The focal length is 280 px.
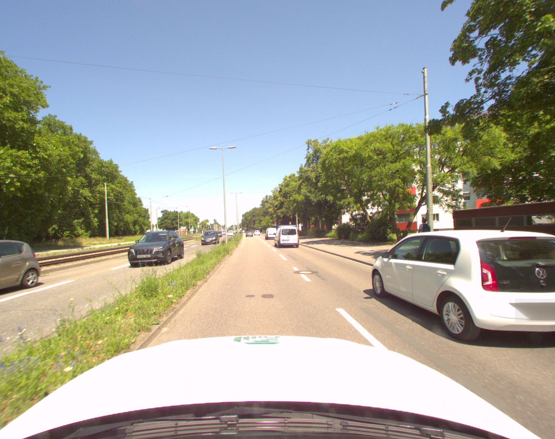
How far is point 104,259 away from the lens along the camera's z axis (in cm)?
1735

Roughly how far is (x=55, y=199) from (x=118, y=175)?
23967 millimetres

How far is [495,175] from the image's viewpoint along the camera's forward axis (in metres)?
27.9

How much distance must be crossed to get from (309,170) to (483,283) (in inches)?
1373

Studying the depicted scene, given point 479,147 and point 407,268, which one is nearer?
point 407,268

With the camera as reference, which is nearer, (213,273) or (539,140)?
(213,273)

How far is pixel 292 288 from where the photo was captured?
727 centimetres

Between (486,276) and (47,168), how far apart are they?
1311 inches

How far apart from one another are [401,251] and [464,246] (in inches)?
60.4

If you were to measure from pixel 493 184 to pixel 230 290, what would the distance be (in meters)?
30.6

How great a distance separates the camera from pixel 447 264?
4332 millimetres

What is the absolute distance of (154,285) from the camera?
5.69 metres

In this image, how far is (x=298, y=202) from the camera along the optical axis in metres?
48.7

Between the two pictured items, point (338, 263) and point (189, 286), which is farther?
point (338, 263)

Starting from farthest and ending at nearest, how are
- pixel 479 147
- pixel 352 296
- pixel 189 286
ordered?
pixel 479 147 > pixel 189 286 > pixel 352 296

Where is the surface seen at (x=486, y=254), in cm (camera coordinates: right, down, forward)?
(247, 43, 362)

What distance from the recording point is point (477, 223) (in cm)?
1944

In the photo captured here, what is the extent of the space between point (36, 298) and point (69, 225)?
49010mm

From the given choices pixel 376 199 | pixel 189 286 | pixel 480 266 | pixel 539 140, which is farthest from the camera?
pixel 376 199

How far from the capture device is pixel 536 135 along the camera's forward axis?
11594mm

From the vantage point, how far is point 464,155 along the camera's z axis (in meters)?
19.5

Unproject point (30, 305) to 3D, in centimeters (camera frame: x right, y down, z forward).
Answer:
(-557, 190, 587)

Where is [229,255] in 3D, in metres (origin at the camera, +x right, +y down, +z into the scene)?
(-2.89, 2.10, 16.32)
